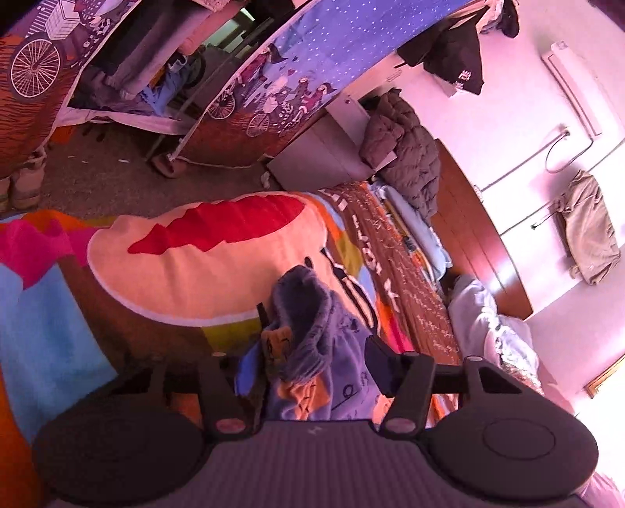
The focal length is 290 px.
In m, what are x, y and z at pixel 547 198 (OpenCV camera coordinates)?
(1.669, -0.525, 1.562)

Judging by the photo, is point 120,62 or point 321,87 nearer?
point 120,62

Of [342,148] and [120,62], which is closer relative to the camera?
[120,62]

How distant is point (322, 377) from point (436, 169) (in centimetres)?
174.2

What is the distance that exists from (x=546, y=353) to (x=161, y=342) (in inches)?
84.59

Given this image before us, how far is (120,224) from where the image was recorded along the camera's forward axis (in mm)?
126

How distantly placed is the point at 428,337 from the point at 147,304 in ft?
2.311

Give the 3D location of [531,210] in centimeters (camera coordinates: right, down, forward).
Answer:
(154.0, -43.3, 163.1)

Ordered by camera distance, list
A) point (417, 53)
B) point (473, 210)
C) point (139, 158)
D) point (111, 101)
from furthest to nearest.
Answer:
point (473, 210), point (417, 53), point (139, 158), point (111, 101)

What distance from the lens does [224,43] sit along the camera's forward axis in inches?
32.29

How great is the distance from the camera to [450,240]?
68.55 inches

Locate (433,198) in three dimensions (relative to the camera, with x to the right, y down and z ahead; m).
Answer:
(0.709, -0.437, 1.626)

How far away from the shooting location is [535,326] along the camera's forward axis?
1.706 m

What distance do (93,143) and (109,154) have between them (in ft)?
0.224

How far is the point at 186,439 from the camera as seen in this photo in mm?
52

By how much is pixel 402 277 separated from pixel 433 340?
20.0cm

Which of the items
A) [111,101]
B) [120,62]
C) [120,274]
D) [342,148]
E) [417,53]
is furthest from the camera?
[342,148]

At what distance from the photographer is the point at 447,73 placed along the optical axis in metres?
1.016

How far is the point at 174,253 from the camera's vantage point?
0.439 feet

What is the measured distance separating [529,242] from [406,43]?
1.579 m

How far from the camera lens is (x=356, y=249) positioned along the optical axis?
48.5cm

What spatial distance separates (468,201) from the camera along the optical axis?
1687 mm

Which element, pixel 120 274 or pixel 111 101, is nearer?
pixel 120 274
